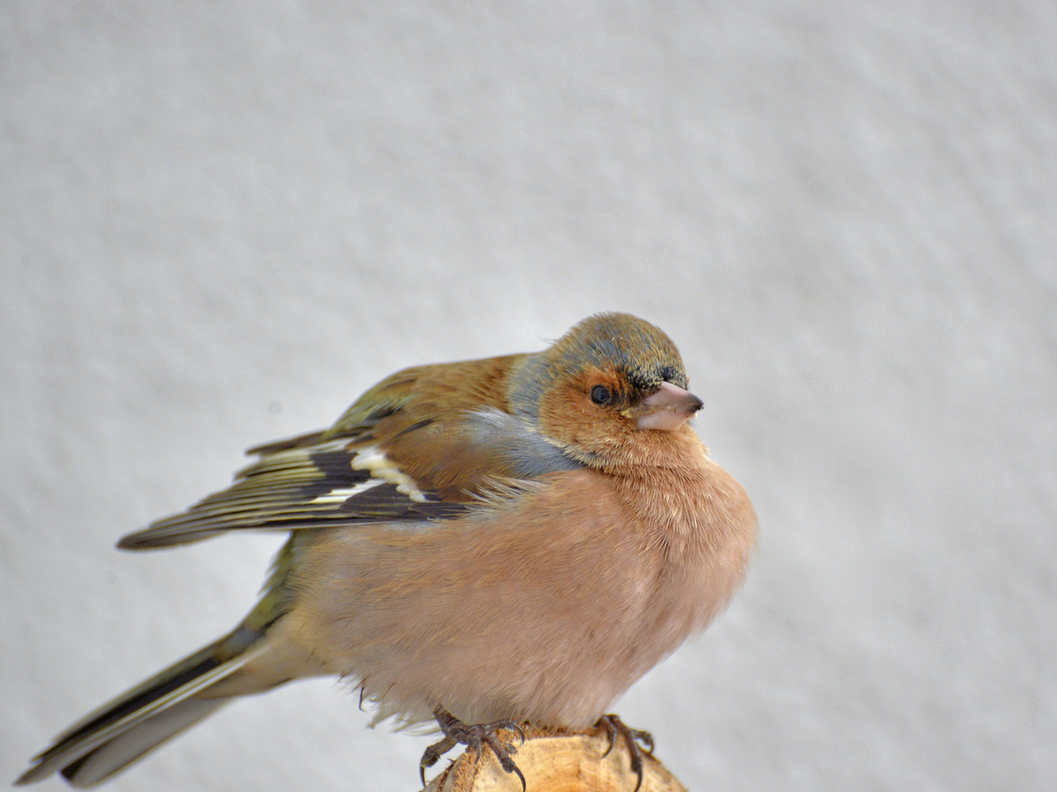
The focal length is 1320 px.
In the real scene, the bird @ (x=462, y=552) and pixel (x=270, y=649) are separated by 5 centimeters, point to point.
The distance from the camera to the bird comes out to 23 centimeters.
Pixel (x=270, y=649) is at a depth of 25 centimeters.
From where the picture was taken, pixel (x=281, y=619) is about 25 centimeters away.
Pixel (x=469, y=558) lies at roughly 23 centimeters from the camera.
Relative to the camera, pixel (x=599, y=651) sits at a depth of 23 centimeters.
